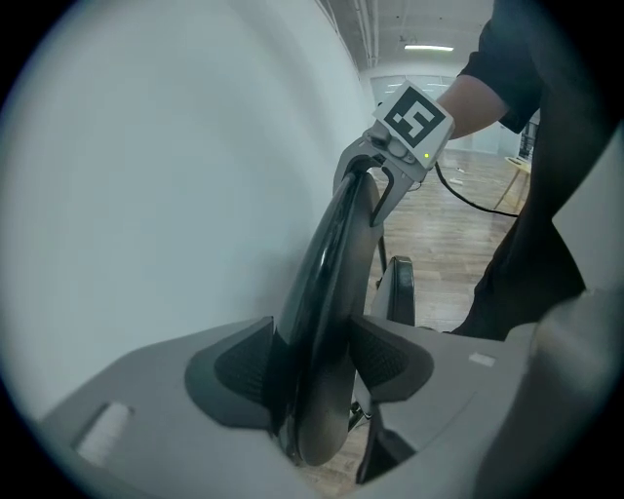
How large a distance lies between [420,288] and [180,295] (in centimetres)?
123.1

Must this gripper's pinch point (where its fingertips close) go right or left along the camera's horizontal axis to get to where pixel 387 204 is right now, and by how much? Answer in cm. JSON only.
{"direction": "right", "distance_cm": 10.9}

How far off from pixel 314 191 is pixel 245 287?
27.8 cm

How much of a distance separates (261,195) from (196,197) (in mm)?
102

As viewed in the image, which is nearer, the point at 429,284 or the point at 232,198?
the point at 232,198

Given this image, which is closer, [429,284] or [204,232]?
[204,232]

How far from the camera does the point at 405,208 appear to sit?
1.563 meters

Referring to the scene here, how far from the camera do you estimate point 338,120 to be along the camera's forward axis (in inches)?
20.30

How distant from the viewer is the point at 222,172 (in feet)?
0.532

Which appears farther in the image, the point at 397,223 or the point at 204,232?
the point at 397,223

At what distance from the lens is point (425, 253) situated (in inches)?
41.73

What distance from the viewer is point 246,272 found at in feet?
0.656

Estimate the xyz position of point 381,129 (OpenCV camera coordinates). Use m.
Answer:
(0.091, -0.151, 0.150)

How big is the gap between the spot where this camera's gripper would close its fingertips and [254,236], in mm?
155

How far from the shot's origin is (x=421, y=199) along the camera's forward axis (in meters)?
1.611

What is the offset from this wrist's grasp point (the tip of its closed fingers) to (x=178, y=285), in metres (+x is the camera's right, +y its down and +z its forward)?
(-0.148, -0.012, 0.013)

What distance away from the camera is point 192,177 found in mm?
130

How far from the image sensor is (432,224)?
126.5cm

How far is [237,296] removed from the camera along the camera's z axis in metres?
0.188

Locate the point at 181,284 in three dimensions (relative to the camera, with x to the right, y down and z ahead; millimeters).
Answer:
(-138, 41, 126)

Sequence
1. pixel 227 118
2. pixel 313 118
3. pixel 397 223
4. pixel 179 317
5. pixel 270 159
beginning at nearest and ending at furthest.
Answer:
pixel 179 317, pixel 227 118, pixel 270 159, pixel 313 118, pixel 397 223

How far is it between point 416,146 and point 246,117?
24.0cm

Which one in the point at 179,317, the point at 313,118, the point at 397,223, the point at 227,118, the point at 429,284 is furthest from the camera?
the point at 397,223

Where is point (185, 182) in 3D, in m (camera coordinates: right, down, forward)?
(-0.137, -0.069, 0.125)

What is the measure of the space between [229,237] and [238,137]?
0.472ft

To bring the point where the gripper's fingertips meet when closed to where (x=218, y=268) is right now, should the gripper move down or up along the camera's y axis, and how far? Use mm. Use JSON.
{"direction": "up", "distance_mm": 25}

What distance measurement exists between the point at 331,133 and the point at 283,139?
31.4cm
